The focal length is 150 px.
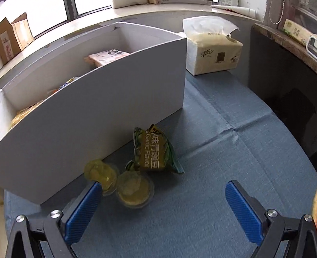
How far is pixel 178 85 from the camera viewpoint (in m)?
0.203

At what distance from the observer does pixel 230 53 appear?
0.926 ft

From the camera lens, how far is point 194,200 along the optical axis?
0.513 ft

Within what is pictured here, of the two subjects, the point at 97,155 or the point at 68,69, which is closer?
the point at 97,155

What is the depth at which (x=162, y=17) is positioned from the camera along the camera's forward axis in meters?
0.304

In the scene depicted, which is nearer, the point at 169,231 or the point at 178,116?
the point at 169,231

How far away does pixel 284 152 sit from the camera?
0.181m

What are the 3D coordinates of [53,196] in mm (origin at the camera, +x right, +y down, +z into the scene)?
(-155, 95, 161)

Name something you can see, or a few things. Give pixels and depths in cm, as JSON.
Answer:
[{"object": "jelly cups", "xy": [134, 189], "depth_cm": 14.2}]

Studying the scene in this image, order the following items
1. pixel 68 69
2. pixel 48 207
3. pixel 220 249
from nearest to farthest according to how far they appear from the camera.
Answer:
pixel 220 249
pixel 48 207
pixel 68 69

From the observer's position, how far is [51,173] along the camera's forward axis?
0.141 metres

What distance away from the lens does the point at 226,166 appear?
179 millimetres

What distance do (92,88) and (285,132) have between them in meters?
0.309

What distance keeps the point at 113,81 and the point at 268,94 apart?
106.0 centimetres

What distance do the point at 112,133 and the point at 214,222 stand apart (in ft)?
0.529

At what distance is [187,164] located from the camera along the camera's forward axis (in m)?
0.185

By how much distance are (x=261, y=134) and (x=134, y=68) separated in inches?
8.53

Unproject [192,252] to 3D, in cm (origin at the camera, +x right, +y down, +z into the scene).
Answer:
(3.6, 13.3, 11.9)
